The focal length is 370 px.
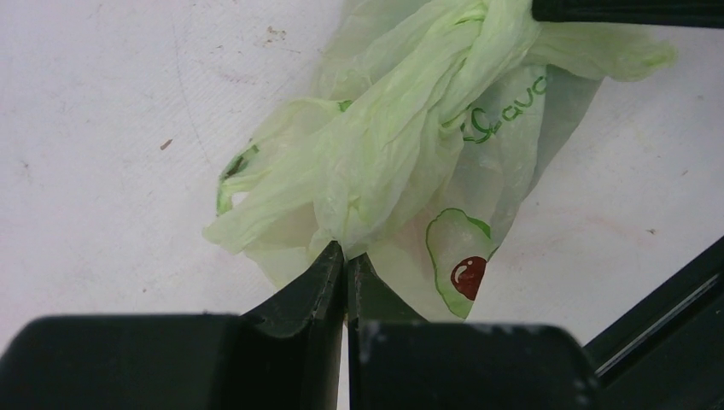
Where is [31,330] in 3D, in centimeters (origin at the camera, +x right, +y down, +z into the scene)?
(-2.9, 1.1, 3.3)

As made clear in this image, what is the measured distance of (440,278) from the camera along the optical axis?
0.178 m

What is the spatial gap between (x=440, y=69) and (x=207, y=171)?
0.727 feet

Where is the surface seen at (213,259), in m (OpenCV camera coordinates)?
(-0.122, 0.041, 0.306)

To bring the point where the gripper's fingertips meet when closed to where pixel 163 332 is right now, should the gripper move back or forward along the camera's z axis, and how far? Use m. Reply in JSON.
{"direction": "back", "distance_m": 0.117}

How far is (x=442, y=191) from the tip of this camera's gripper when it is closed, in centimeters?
5.1

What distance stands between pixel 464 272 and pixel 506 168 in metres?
0.053

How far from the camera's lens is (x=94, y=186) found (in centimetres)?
30.8

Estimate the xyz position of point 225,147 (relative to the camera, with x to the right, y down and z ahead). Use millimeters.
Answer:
(-109, -51, 300)

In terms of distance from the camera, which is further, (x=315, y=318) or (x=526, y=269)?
(x=526, y=269)

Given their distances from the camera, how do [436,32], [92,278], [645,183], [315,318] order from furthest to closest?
[92,278]
[645,183]
[436,32]
[315,318]

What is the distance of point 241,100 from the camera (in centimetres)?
29.7

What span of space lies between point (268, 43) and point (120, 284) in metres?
0.236

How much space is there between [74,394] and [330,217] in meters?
0.113

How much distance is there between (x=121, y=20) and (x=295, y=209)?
0.263m

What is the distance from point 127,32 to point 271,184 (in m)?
0.242

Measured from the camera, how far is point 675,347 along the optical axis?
28.8 cm

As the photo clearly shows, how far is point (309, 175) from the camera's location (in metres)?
0.154

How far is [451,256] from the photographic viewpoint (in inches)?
6.97

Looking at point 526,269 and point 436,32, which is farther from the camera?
point 526,269

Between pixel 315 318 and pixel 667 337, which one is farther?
pixel 667 337

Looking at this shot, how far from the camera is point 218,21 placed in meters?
0.294

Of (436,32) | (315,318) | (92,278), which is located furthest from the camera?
(92,278)

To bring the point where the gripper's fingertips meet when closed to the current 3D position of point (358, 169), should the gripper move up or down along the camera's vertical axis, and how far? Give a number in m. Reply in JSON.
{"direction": "up", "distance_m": 0.032}

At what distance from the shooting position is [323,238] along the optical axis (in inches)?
5.77

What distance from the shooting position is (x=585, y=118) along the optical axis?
283 mm

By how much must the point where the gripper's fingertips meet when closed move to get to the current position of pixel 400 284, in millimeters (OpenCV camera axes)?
(24, 18, 22)
